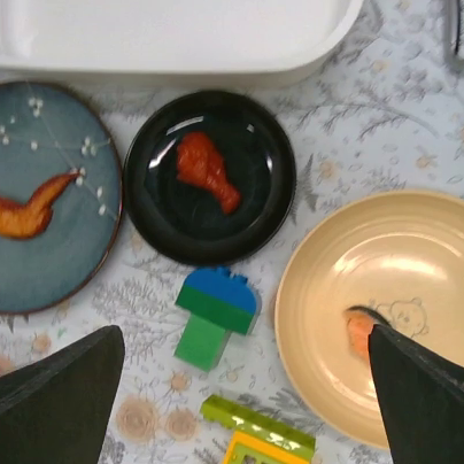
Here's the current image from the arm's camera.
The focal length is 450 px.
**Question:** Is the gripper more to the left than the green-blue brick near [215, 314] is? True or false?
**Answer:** False

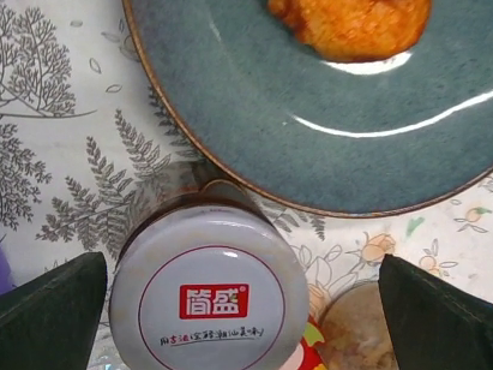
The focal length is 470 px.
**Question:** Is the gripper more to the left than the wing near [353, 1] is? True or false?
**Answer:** True

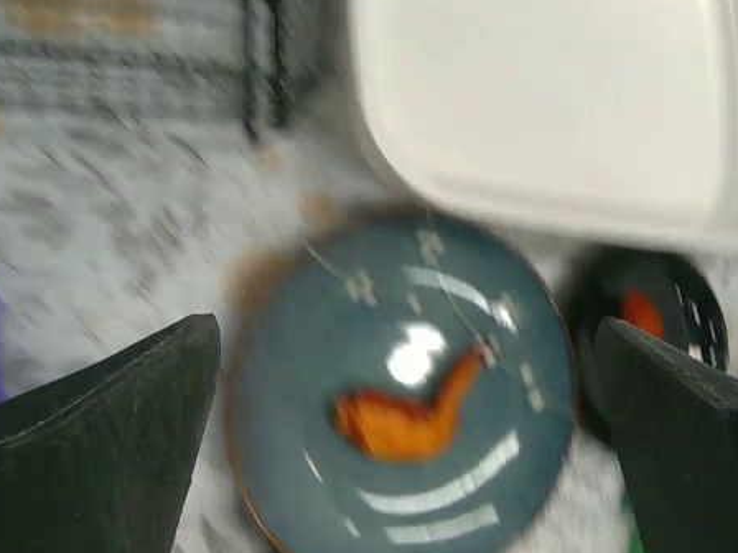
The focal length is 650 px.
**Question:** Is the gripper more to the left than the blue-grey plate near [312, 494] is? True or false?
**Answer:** False

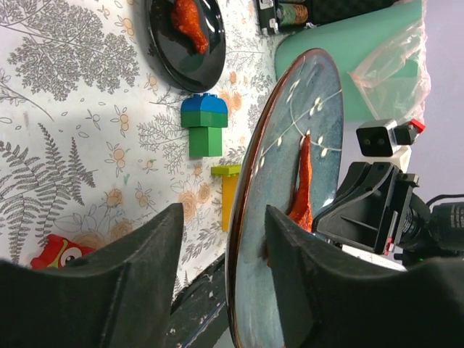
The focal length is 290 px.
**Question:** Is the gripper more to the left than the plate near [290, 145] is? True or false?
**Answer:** True

